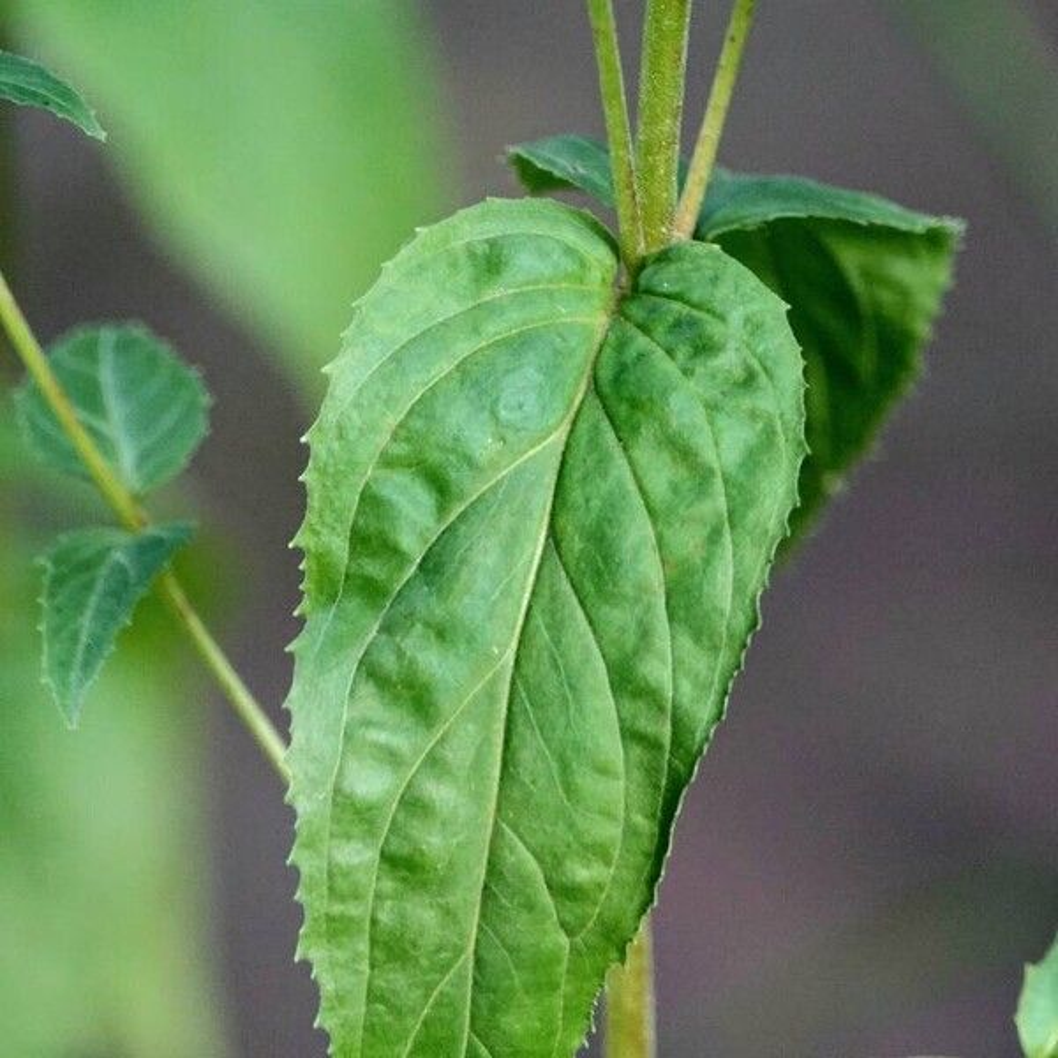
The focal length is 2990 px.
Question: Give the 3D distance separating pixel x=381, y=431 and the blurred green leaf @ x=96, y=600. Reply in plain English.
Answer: roughly 4.8 cm

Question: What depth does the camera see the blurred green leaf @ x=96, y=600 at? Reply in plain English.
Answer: Looks like 31.8 cm.

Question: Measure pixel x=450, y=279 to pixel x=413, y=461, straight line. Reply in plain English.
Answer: About 1.9 cm apart.

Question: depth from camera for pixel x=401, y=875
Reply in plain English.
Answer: Somewhere near 28.6 cm.

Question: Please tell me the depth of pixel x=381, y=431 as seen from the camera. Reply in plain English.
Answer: Approximately 28.6 cm.

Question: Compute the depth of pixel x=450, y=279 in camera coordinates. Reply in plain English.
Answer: 29.2 cm from the camera.

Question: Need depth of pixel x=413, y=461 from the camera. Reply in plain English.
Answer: Depth: 28.7 cm.

